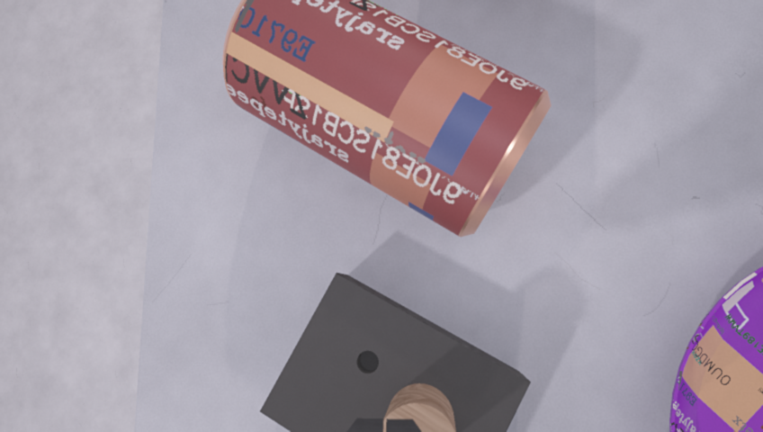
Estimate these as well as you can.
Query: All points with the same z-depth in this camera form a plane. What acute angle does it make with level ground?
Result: 11°.
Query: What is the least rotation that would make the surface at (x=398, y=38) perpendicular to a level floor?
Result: 64°.
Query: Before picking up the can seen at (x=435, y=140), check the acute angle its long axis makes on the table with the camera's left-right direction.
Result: 32°.
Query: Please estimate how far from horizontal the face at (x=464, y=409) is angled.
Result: 0°.
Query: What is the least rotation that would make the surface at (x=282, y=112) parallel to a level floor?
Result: 61°.
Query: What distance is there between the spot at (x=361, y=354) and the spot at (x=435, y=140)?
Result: 3.7 in.
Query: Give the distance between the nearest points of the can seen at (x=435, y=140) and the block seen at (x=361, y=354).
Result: 1.5 in.
